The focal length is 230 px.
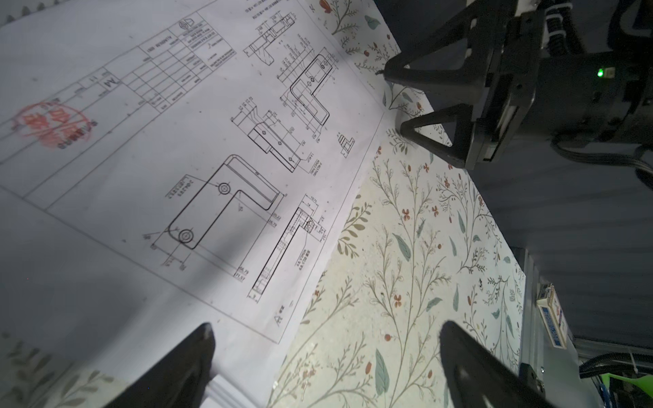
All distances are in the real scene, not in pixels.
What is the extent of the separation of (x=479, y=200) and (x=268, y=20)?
1.251 feet

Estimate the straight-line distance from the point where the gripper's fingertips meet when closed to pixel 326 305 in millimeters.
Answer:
87

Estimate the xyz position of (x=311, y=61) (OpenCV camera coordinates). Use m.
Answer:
(-0.015, -0.129, 0.220)

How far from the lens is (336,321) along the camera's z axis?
0.592ft

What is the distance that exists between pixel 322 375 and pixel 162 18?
250mm

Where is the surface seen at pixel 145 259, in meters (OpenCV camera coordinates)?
(-0.095, 0.027, 0.120)

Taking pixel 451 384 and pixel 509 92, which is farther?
pixel 509 92

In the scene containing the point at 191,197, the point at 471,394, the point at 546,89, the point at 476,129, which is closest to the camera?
the point at 471,394

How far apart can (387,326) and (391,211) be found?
105 millimetres

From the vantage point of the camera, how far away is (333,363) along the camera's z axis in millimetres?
171

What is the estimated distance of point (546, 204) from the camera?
1.325 feet

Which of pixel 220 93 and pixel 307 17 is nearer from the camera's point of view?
pixel 220 93

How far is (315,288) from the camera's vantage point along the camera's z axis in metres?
0.175

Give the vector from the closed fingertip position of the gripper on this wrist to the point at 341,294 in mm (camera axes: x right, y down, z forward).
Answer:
(13, 18, 94)

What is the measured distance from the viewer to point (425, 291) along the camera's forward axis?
25.3cm

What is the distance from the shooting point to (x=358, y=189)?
0.222 metres

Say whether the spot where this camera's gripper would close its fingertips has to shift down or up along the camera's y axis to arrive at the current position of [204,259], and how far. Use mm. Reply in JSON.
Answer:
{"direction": "up", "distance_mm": 20}

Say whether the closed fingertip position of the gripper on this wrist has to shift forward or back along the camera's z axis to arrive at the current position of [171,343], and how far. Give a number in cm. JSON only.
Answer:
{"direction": "forward", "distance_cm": 2.5}

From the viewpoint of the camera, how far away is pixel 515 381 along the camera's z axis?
6.5 cm

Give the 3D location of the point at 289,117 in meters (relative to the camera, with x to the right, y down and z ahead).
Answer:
(-0.031, -0.067, 0.191)

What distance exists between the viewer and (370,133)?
250 mm

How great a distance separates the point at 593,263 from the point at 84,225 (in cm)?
68.5

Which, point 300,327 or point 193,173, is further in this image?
point 300,327

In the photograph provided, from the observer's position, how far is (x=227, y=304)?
13.8cm

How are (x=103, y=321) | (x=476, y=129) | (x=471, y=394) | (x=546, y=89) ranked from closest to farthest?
(x=471, y=394) < (x=103, y=321) < (x=546, y=89) < (x=476, y=129)

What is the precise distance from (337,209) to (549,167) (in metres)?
0.391

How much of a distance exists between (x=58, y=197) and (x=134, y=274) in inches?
1.82
